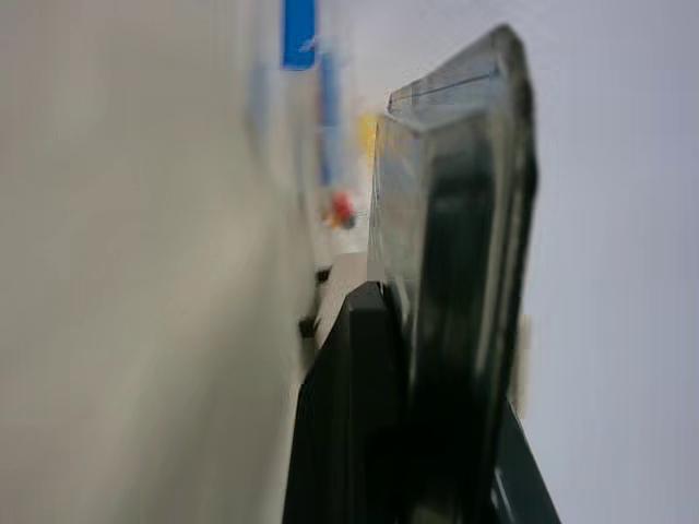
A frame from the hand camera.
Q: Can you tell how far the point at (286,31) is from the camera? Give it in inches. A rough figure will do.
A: Maybe 10 in.
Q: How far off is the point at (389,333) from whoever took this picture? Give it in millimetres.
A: Depth: 71 mm.
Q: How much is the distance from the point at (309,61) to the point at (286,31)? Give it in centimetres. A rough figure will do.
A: I'd say 2 cm.
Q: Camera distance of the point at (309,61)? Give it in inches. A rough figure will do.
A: Looks like 11 in.
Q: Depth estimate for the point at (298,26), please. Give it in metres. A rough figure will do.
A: About 0.27 m from the camera.
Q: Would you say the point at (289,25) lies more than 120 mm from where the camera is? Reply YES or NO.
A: YES
